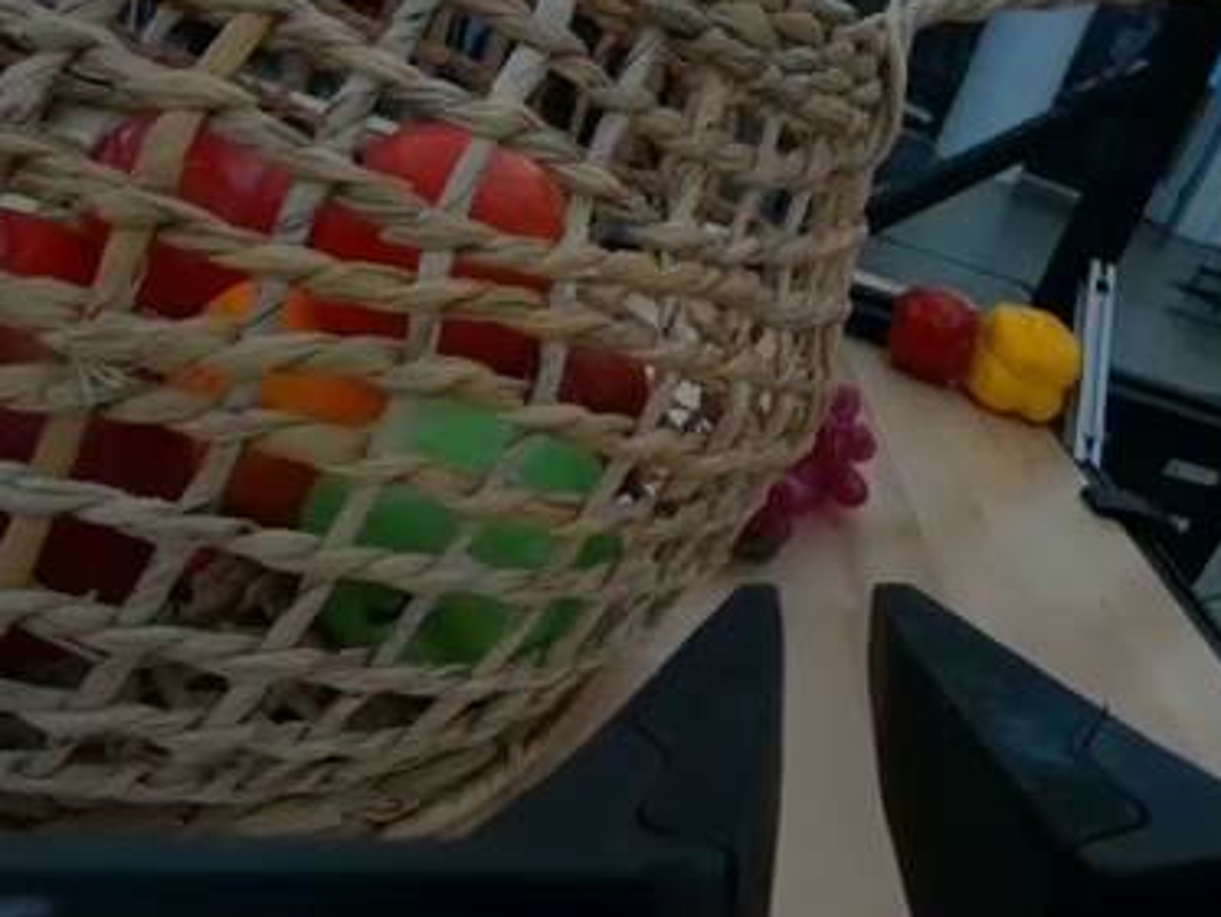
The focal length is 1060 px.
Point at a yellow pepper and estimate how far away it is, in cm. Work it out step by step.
Position in the image: (1029, 352)
Edges: (977, 347), (1074, 377)
Apparent span = sqrt((1074 - 977)^2 + (377 - 347)^2) = 102 px
True span: about 6.8 cm
Distance from the camera = focal length * true span / apparent span = 1060 * 6.8 / 102 = 70.7 cm
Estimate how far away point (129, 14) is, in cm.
18.5
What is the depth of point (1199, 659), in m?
0.491
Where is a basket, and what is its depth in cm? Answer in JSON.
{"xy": [24, 640], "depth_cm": 20.3}
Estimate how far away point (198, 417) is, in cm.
18.5
